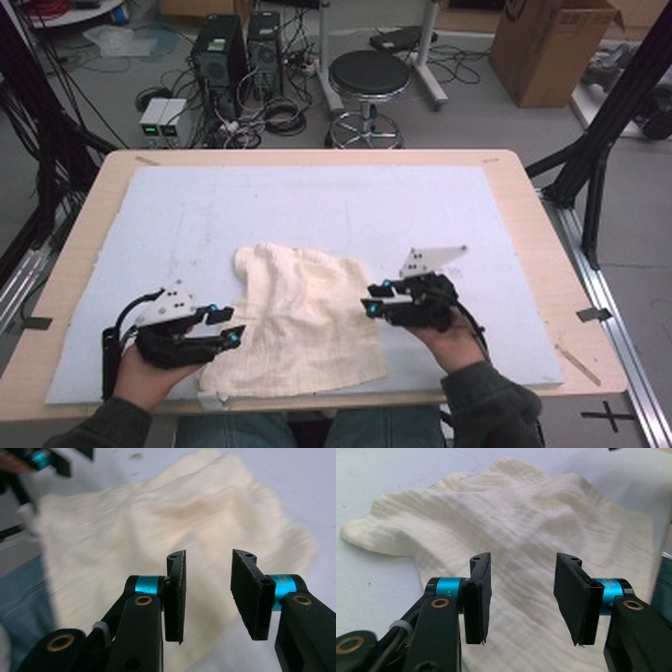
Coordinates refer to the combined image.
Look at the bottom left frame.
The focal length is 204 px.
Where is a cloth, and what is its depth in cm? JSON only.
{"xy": [145, 527], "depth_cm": 24.1}
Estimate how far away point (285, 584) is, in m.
0.076
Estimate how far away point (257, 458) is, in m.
0.298
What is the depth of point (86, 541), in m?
0.241
